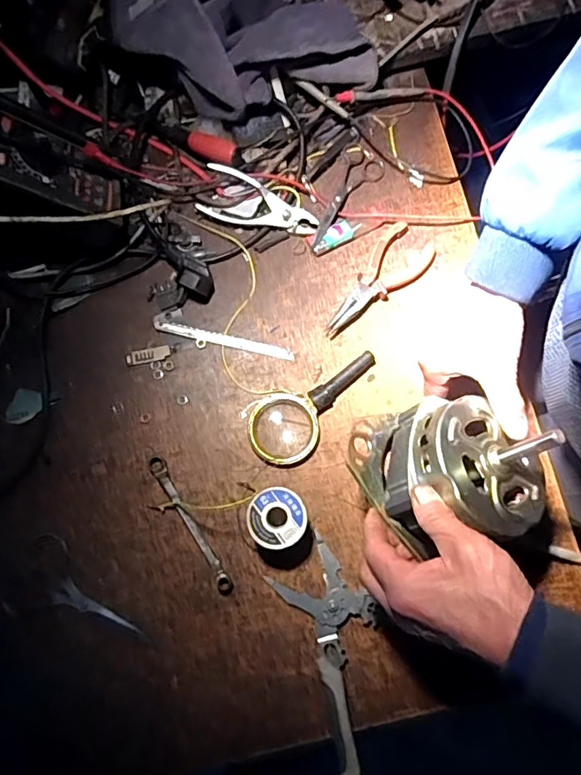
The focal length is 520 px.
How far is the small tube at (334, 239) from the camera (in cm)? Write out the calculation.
Edge pixels: (316, 255), (349, 222)
Real size across the view ≈ 5.0 cm
Size in the image = √((349 − 316)² + (255 − 222)²) = 47 px
Depth = focal length × real size / size in the image = 520 × 5.0 / 47 = 55.3 cm
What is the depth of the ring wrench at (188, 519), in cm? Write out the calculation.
Edge pixels: (153, 458), (228, 594)
Real size across the view ≈ 14.7 cm
Size in the image = √((228 − 153)² + (594 − 458)²) = 155 px
Depth = focal length × real size / size in the image = 520 × 14.7 / 155 = 49.3 cm
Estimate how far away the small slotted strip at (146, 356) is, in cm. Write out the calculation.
Edge pixels: (125, 360), (172, 351)
Real size across the view ≈ 4.8 cm
Size in the image = √((172 − 125)² + (360 − 351)²) = 48 px
Depth = focal length × real size / size in the image = 520 × 4.8 / 48 = 52.0 cm
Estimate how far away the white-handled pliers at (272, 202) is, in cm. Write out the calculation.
Edge pixels: (200, 203), (304, 235)
Real size across the view ≈ 11.5 cm
Size in the image = √((304 − 200)² + (235 − 203)²) = 109 px
Depth = focal length × real size / size in the image = 520 × 11.5 / 109 = 54.9 cm
